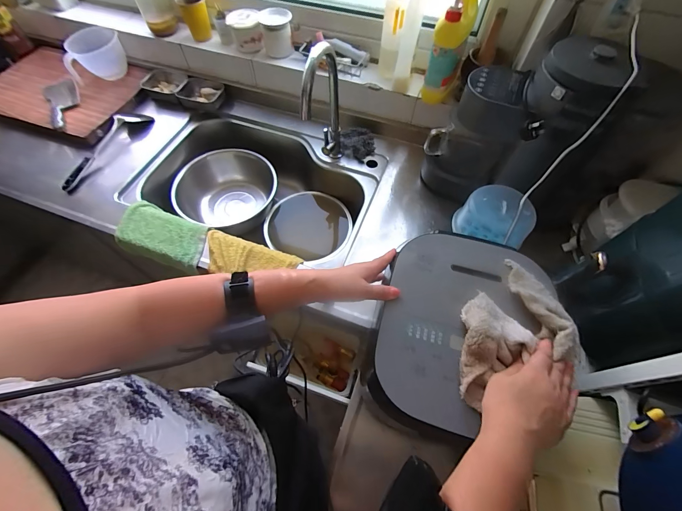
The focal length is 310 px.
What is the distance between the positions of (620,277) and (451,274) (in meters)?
0.233

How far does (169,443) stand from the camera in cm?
27.4

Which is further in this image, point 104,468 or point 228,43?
point 228,43

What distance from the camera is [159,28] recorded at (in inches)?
37.13

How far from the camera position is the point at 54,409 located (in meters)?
0.220

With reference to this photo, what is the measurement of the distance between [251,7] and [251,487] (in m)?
1.140

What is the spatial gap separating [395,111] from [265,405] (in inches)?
31.73

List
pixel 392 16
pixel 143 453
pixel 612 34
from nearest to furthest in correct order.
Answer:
pixel 143 453
pixel 612 34
pixel 392 16

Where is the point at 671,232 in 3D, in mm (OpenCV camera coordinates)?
(457, -33, 427)

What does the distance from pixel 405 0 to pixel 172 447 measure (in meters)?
0.912

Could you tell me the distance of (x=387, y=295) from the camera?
44.1 cm

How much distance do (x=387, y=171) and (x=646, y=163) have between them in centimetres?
56.4

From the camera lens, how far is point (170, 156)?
37.56 inches

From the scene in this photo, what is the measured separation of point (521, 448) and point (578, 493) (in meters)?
0.224

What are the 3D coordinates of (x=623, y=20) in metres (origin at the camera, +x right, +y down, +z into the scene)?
(0.494, -0.412, 0.540)

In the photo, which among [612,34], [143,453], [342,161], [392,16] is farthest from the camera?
[342,161]

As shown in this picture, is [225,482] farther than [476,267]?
No

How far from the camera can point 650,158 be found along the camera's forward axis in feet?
2.118

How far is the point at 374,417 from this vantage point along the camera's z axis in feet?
1.844

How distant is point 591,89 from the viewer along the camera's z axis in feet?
1.624

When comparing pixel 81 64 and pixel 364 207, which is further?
pixel 81 64

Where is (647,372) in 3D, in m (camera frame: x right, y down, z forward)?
(0.392, 0.149, 0.395)

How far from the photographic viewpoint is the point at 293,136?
0.963 m
